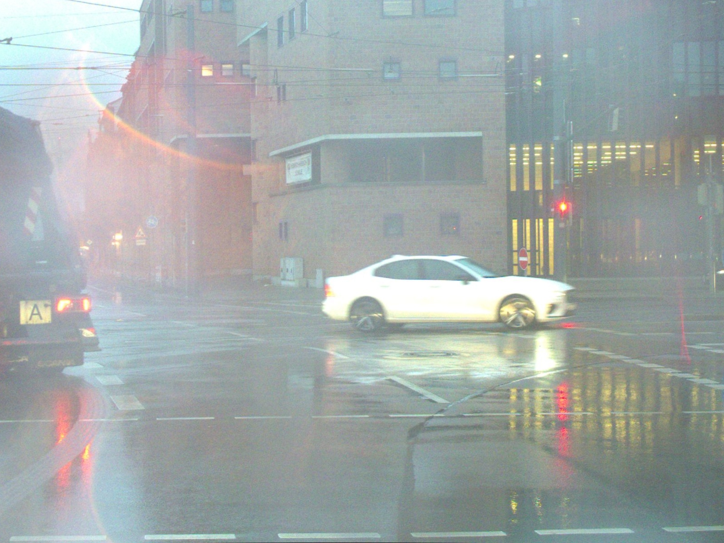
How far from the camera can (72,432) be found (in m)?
18.8

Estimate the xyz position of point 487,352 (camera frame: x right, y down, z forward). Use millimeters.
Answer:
(2300, 1470, 28420)

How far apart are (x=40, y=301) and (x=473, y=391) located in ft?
38.6

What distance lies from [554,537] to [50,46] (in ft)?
41.3

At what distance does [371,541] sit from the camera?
8200mm

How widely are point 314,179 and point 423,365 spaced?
144 ft

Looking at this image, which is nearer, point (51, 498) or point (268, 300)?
point (51, 498)

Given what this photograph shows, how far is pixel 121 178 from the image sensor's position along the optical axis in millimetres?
19378

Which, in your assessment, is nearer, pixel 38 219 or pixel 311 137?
pixel 38 219

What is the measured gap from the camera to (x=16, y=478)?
62.0 feet

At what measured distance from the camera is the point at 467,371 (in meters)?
28.5

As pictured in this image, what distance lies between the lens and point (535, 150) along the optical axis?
66.8 m

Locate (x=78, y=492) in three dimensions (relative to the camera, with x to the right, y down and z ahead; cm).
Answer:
(-349, 270, 1897)

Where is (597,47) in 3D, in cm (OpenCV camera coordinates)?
(991, -936, 6531)

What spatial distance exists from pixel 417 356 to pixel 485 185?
3830 centimetres

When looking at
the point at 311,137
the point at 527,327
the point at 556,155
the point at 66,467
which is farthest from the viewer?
the point at 311,137

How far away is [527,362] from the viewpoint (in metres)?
28.3

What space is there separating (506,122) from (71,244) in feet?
160

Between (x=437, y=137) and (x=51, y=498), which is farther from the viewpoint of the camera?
(x=437, y=137)

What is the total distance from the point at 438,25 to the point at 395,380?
39.7m

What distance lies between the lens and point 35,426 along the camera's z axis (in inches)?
723

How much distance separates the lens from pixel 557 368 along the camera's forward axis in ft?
93.4

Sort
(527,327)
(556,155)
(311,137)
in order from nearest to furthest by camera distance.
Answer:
(527,327) < (556,155) < (311,137)
